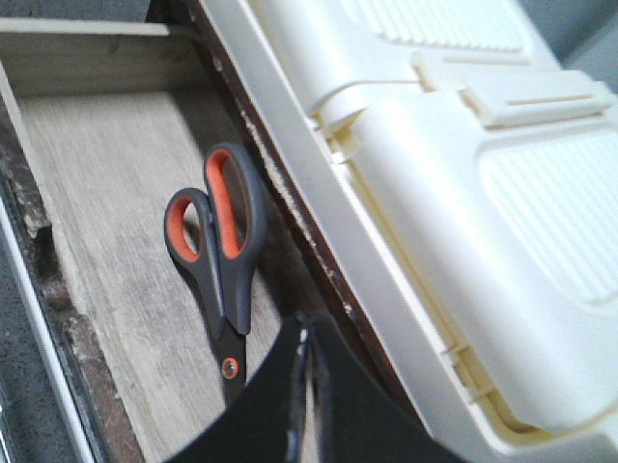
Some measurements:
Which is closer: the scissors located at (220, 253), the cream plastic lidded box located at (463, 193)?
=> The cream plastic lidded box
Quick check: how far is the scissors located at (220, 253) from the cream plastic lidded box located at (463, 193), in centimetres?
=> 12 centimetres
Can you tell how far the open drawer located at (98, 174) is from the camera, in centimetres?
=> 28 centimetres
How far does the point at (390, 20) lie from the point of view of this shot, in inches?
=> 10 inches
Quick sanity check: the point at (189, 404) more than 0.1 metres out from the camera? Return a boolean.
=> True
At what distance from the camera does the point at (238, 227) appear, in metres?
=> 0.25 metres
